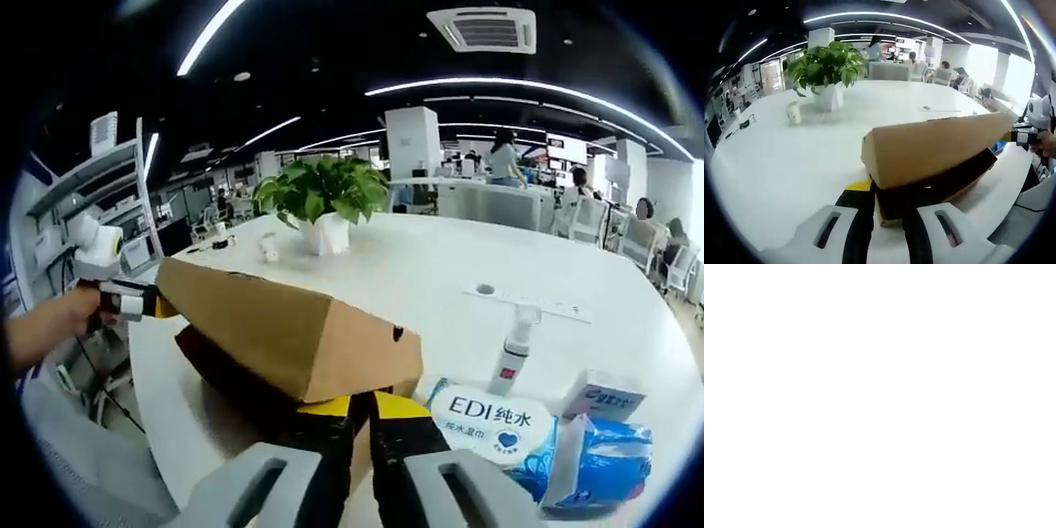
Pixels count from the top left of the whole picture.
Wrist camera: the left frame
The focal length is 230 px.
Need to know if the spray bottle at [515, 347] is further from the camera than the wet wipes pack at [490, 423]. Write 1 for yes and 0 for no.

1

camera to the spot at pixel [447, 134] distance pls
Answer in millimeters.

About 5355 mm.

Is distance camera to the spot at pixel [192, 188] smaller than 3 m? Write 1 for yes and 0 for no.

0

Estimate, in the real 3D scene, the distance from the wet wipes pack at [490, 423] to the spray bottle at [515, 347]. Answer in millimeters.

About 80 mm.

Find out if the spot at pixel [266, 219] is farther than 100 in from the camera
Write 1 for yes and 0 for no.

0

